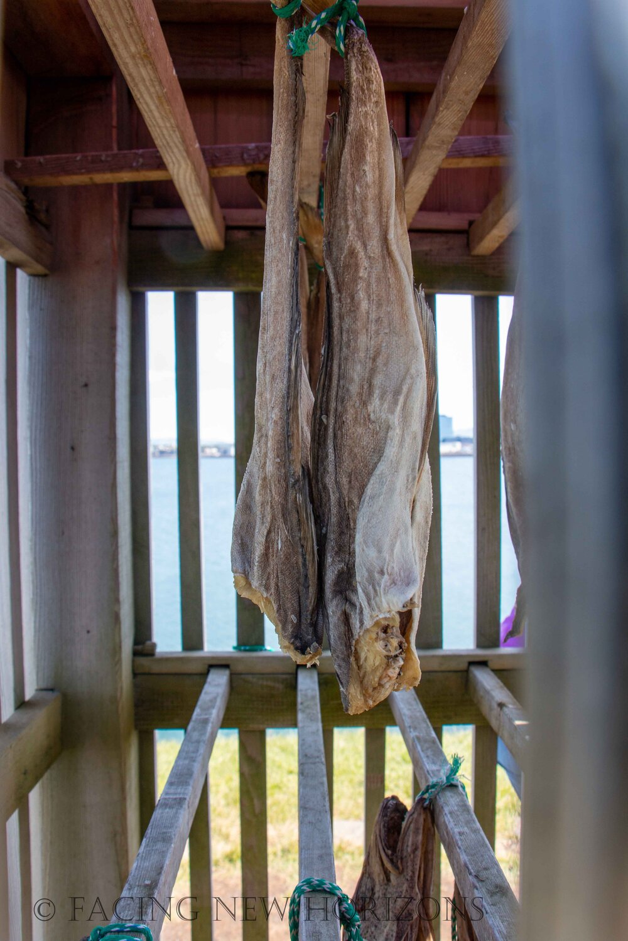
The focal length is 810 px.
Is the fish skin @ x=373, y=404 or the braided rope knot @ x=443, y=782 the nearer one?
The fish skin.
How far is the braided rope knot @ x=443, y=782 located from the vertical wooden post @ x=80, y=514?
0.79 m.
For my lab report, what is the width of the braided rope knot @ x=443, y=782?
0.05 m.
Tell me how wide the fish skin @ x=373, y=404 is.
0.13 m.
